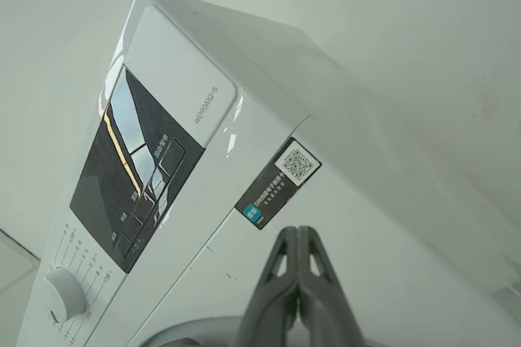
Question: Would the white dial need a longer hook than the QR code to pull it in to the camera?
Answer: Yes

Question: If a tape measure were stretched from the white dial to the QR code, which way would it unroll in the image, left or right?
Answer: Right

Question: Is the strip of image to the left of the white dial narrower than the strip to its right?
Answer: Yes

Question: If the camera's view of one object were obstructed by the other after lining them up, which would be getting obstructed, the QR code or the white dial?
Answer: The white dial

